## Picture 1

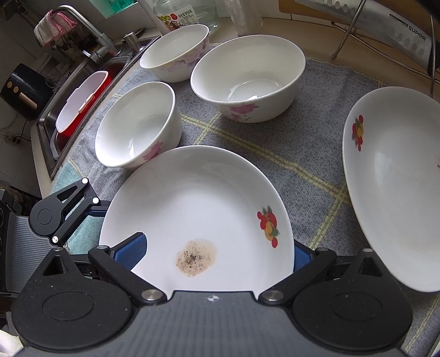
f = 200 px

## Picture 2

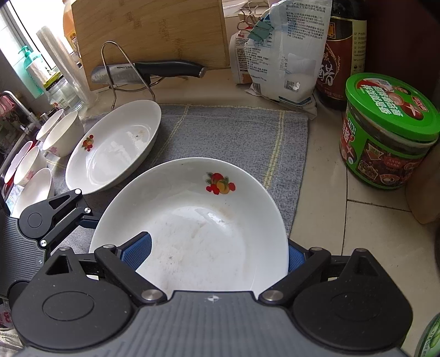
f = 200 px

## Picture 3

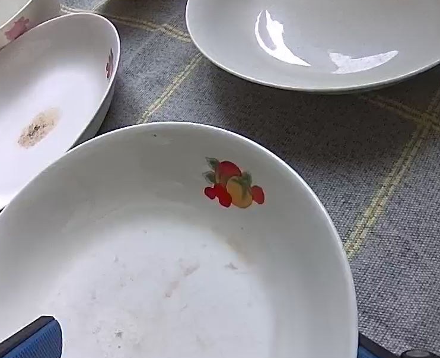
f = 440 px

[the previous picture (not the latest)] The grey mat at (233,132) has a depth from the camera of 0.245 m.
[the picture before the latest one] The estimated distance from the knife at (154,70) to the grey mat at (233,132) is 0.170 m.
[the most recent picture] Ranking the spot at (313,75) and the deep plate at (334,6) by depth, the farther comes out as the deep plate at (334,6).
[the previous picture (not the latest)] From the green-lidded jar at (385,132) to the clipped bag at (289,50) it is 0.145 m.
